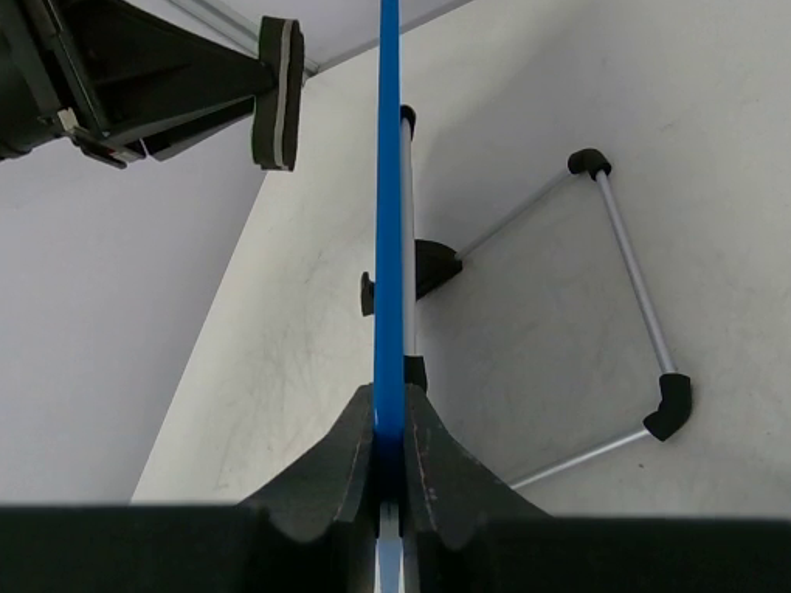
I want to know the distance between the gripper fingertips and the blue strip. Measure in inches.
approximately 1.4 inches
